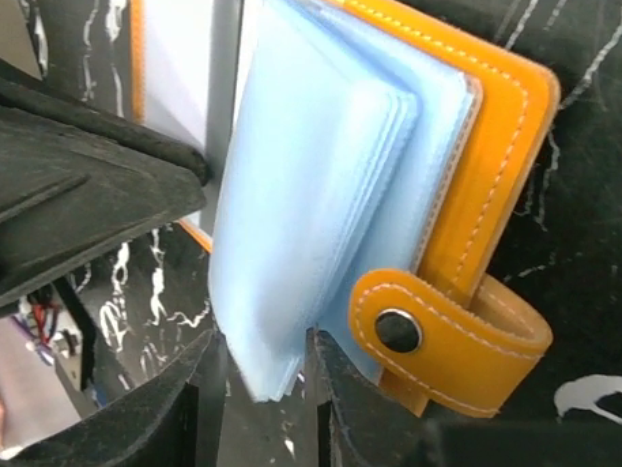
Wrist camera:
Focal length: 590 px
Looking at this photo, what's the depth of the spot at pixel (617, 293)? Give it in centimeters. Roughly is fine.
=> Somewhere near 11 centimeters.
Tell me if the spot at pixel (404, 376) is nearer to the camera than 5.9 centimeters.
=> no
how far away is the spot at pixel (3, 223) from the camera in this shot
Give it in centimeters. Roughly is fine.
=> Close to 18 centimeters.
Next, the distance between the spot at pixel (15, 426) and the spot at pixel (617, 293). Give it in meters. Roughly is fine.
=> Around 0.72 meters.
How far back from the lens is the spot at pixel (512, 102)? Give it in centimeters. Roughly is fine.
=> 10 centimeters.
